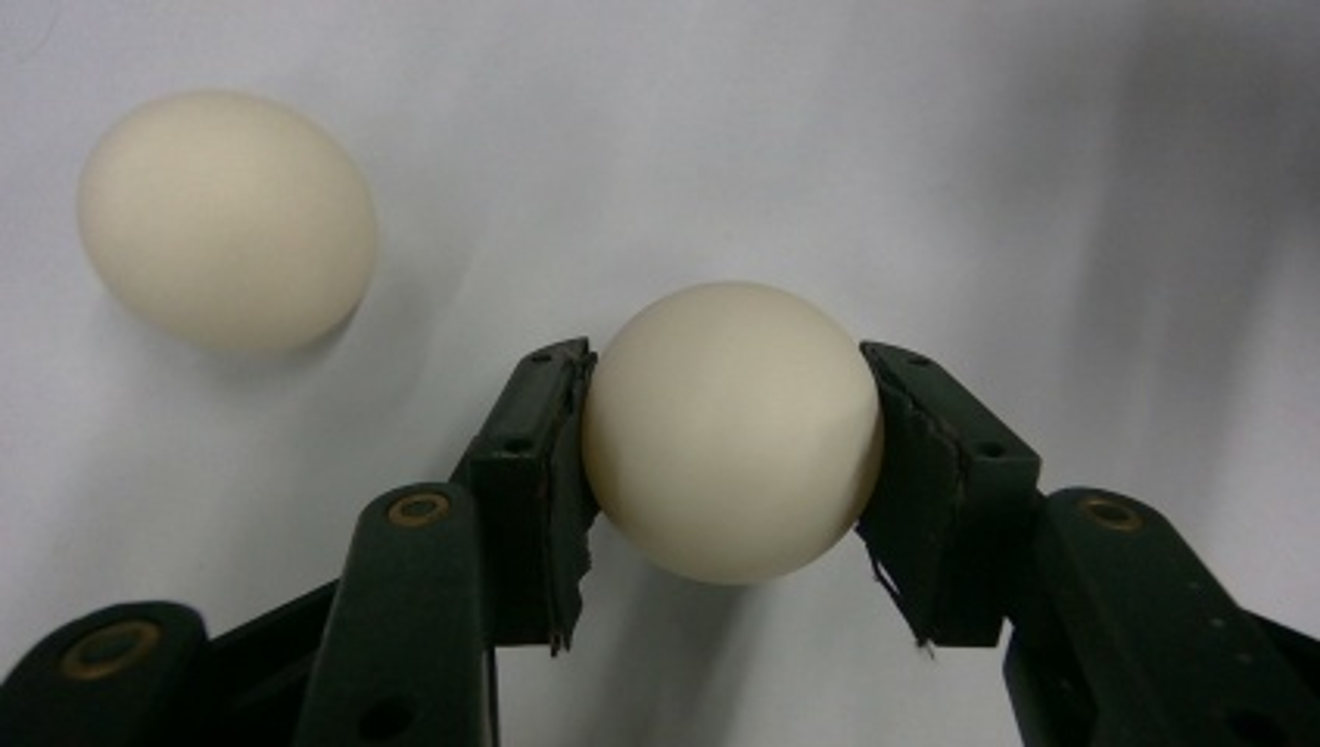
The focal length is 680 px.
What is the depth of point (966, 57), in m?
0.155
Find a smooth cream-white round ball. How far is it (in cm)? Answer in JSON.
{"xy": [730, 421], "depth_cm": 6.9}
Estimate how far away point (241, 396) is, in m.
0.120
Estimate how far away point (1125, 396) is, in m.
0.141
